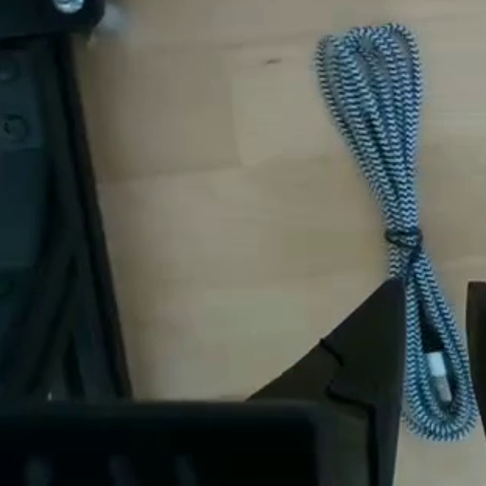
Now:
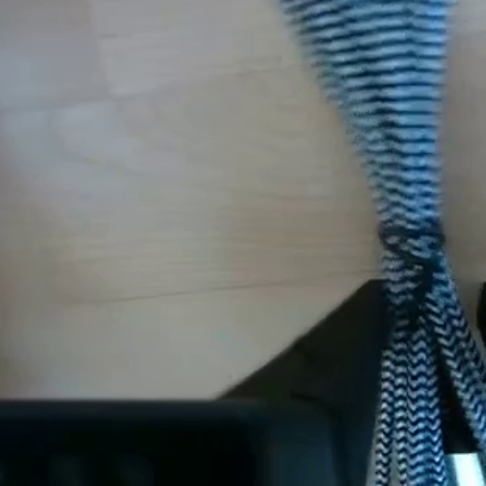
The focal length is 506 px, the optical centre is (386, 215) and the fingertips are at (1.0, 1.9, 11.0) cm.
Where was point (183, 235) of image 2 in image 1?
[271, 245]
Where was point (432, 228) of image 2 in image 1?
[416, 231]
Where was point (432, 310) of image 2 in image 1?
[417, 274]
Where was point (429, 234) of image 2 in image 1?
[415, 234]
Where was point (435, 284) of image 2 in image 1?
[419, 259]
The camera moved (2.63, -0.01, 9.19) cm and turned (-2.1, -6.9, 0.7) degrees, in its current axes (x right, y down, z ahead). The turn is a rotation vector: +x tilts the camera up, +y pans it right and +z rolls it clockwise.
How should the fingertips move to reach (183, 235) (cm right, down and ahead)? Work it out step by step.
In image 1: (271, 245)
Lens distortion: small
Without the rotation = (271, 245) rotated by (2.1, 6.9, -0.7) degrees = (334, 227)
Disparity in x = 334 - 183 = 151 px
Pixels from centre = 334 - 386 = -52 px
Depth = (focal length × move right - pixels from centre × move ahead) / disparity = (506 × 2.63 - (-52) × 9.19) / 151 = (1330.78 - (-477.88)) / 151 = 1808.66 / 151 = 12.0 cm
Right of the camera = (x - centre x) × depth / focal length = (183 - 386) × 12.0 / 506 = -4.8 cm
Down from the camera = (y - centre y) × depth / focal length = (235 - 215) × 12.0 / 506 = 0.5 cm
Offset = (right, down, depth) - fingertips = (-4.8, 0.5, 12.0) - (1.0, 1.9, 11.0) = (-5.8, -1.4, 1.0) cm
Would closing now pinch that exact spot? no
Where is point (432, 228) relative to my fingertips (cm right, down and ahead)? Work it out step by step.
In image 1: (416, 231)
Lens distortion: small
Without the rotation = (416, 231) rotated by (2.1, 6.9, -0.7) degrees = (478, 212)
Disparity in x = 478 - 432 = 46 px
Pixels from centre = 478 - 386 = 92 px
Depth = (focal length × move right - pixels from centre × move ahead) / disparity = (506 × 2.63 - 92 × 9.19) / 46 = (1330.78 - 845.48) / 46 = 485.3 / 46 = 10.6 cm
Right of the camera = (x - centre x) × depth / focal length = (432 - 386) × 10.6 / 506 = 1.0 cm
Down from the camera = (y - centre y) × depth / focal length = (228 - 215) × 10.6 / 506 = 0.3 cm
Offset = (right, down, depth) - fingertips = (1.0, 0.3, 10.6) - (1.0, 1.9, 11.0) = (0.0, -1.6, -0.4) cm
Would closing now pinch that exact spot? maybe
